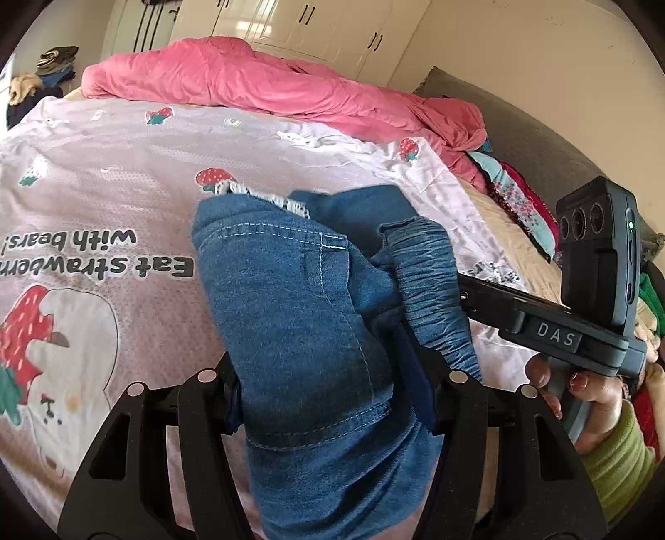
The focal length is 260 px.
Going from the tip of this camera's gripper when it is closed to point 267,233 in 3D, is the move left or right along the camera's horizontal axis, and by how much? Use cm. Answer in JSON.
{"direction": "left", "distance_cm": 3.0}

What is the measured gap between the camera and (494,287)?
0.358ft

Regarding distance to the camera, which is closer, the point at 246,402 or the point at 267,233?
the point at 246,402

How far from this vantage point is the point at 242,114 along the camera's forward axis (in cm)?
43.8

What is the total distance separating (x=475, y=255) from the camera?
38.9 centimetres

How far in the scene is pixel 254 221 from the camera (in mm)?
117

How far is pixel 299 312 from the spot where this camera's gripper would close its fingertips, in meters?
0.037

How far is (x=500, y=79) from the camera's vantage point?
4.130ft

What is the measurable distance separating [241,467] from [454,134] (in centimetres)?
124.1

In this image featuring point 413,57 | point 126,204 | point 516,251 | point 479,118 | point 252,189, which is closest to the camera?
point 126,204

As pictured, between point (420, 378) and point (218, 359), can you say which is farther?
point (218, 359)

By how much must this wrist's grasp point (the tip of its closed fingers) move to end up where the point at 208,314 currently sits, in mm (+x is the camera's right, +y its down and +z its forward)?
(-93, 3, 43)

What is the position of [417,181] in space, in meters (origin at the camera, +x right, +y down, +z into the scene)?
(0.198, -0.192, 0.546)

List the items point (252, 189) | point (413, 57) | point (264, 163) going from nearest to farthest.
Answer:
1. point (252, 189)
2. point (264, 163)
3. point (413, 57)

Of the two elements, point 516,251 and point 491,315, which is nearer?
point 491,315

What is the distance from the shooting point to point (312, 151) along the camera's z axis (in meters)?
0.466

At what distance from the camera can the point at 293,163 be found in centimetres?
40.1

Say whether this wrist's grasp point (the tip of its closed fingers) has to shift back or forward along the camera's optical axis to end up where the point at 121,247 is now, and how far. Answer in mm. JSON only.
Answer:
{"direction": "forward", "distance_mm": 37}

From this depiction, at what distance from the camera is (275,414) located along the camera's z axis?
75 millimetres

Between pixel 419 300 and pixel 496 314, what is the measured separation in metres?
0.040

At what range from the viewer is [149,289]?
6.35 inches

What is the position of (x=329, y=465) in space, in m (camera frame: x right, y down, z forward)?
(-0.001, 0.075, 0.074)

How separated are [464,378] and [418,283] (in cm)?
5.4

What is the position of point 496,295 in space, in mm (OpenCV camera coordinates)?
(79, 15, 104)

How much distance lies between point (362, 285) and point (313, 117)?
705mm

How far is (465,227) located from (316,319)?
0.483m

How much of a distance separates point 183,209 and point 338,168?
29.7 cm
